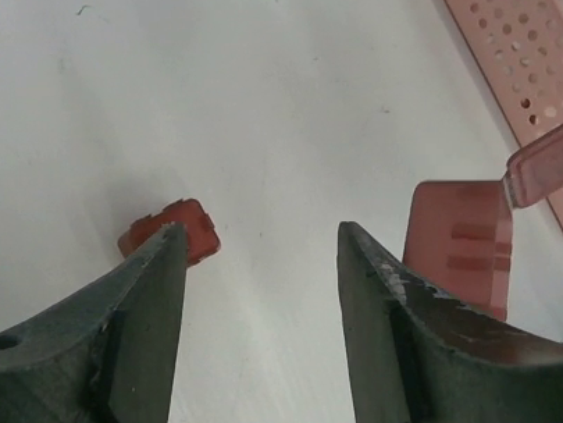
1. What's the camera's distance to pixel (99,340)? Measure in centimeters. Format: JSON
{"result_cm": 7.7}
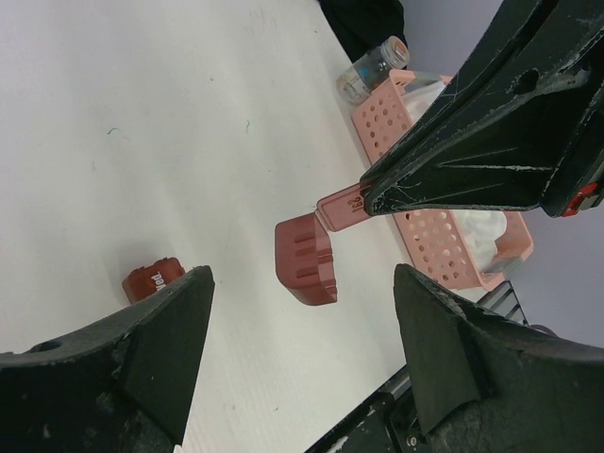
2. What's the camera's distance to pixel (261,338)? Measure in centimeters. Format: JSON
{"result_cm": 31.9}
